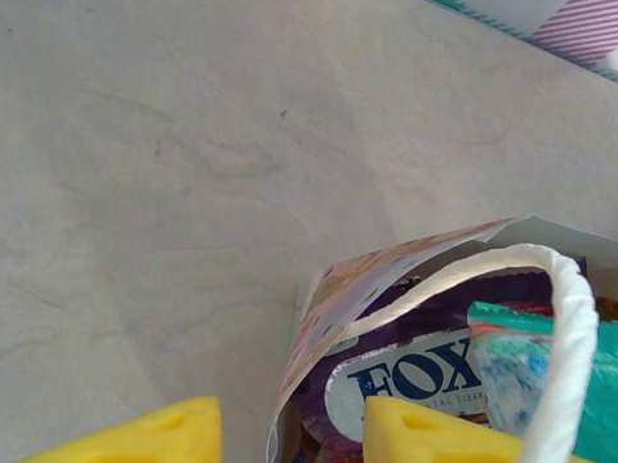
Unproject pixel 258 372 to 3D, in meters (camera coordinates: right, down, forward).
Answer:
(-0.038, 0.105, 0.377)

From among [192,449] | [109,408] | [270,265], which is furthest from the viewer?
[270,265]

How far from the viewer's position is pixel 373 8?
0.51 metres

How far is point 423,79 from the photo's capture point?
1.653ft

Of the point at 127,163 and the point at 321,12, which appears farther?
the point at 321,12

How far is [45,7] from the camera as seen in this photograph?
15.95 inches

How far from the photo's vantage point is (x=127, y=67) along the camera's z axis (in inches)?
16.22

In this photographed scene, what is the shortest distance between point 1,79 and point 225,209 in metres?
0.20

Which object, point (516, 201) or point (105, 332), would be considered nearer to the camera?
point (105, 332)

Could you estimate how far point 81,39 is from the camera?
407mm

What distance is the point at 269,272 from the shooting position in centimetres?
40.0

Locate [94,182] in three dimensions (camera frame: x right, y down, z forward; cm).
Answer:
(-16.3, -3.7, 37.8)

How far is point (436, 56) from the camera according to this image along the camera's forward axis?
0.52 meters

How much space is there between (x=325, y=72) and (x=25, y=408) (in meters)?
0.36

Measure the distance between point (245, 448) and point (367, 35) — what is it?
15.26 inches

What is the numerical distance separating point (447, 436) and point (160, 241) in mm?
336

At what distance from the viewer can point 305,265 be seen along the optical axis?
41.2 centimetres

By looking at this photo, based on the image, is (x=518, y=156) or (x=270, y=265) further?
(x=518, y=156)

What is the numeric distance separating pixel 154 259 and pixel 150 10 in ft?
0.73

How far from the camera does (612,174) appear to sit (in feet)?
1.79

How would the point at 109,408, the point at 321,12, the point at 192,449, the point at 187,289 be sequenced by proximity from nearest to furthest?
the point at 192,449 < the point at 109,408 < the point at 187,289 < the point at 321,12

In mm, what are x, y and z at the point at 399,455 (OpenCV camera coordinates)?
(12, 31, 69)

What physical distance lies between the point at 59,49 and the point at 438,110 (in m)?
0.34
